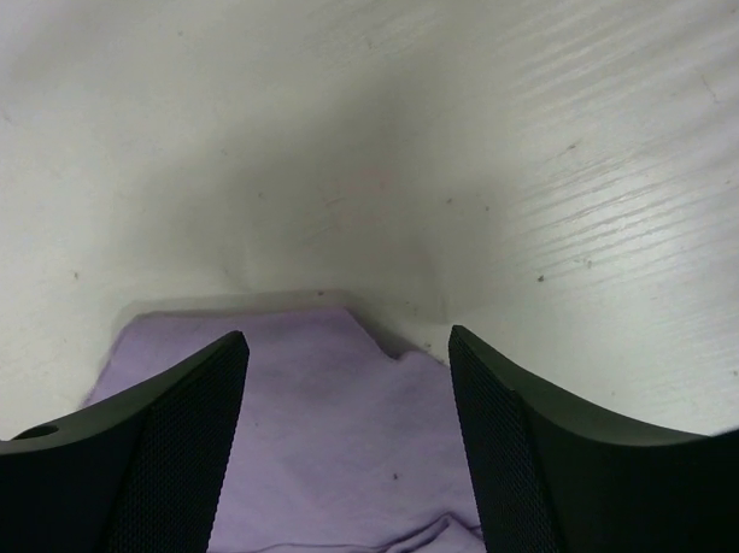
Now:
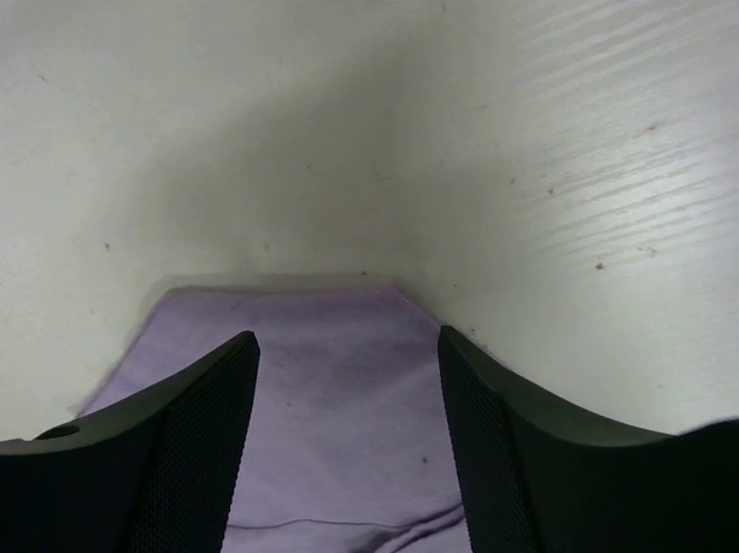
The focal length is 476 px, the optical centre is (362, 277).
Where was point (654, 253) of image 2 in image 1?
[589, 264]
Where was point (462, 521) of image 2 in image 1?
[438, 536]
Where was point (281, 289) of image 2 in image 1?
[242, 312]
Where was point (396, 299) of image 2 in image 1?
[351, 317]
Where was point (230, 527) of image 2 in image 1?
[210, 550]
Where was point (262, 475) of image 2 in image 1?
[239, 498]
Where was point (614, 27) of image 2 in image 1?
[524, 55]
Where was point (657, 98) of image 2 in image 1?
[572, 118]
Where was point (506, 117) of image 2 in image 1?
[436, 140]
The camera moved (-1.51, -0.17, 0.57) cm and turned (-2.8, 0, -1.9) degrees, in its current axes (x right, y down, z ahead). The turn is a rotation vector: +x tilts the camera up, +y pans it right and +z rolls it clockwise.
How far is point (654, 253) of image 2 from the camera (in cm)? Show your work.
Same point in image 1: (589, 264)
Lens distortion: small
With the camera's turn undone = (589, 264) rotated by (2.8, 0, 1.9) degrees = (590, 248)
Disparity in x = 590 - 654 = -64 px
Pixels from centre = 590 - 362 = 228 px
Depth = (focal length * move right - pixels from centre * move ahead) / disparity = (476 * (-1.51) - 228 * 0.57) / (-64) = (-718.76 - 129.96) / (-64) = -848.72 / (-64) = 13.3 cm
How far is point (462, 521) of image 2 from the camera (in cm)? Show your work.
Same point in image 1: (438, 536)
Lens distortion: small
With the camera's turn undone = (438, 536) rotated by (2.8, 0, 1.9) degrees = (428, 509)
Disparity in x = 428 - 462 = -34 px
Pixels from centre = 428 - 362 = 66 px
Depth = (focal length * move right - pixels from centre * move ahead) / disparity = (476 * (-1.51) - 66 * 0.57) / (-34) = (-718.76 - 37.62) / (-34) = -756.38 / (-34) = 22.2 cm
